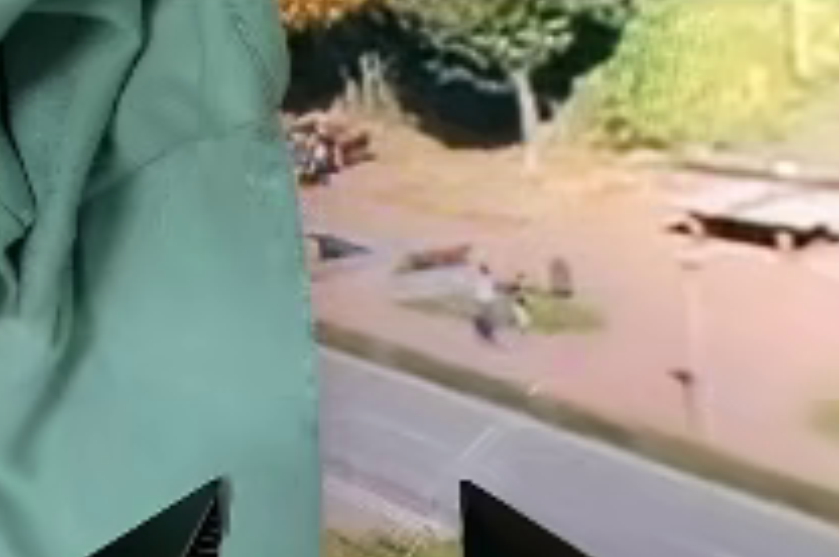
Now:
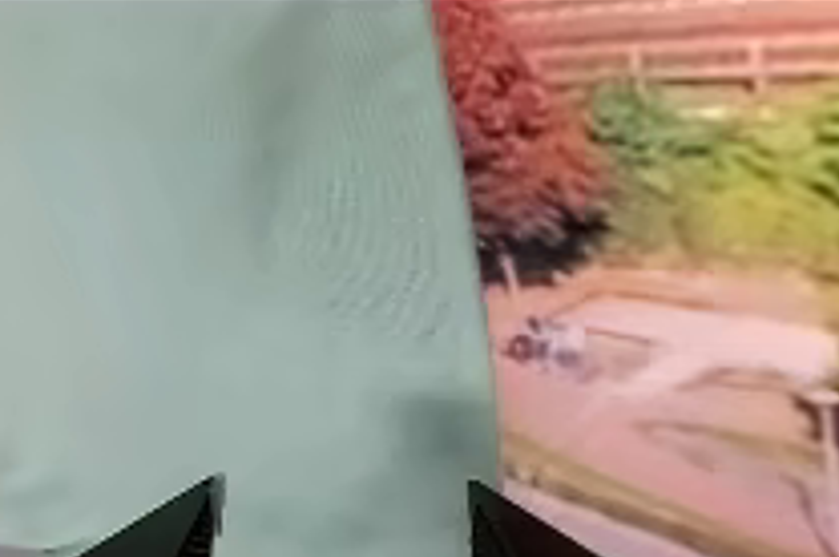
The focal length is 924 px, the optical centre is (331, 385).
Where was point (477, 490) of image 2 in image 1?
on the gripper
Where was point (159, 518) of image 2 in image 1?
on the gripper
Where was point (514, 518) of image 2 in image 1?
on the gripper
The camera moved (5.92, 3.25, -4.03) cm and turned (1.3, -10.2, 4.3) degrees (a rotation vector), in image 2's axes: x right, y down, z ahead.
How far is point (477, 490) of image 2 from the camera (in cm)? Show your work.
Match in image 1: it moves with the camera, so can't triangulate
Depth by eye ≈ 16.2 cm
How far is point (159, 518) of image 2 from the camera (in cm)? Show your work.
Match in image 1: it moves with the camera, so can't triangulate
Depth by eye ≈ 14.4 cm
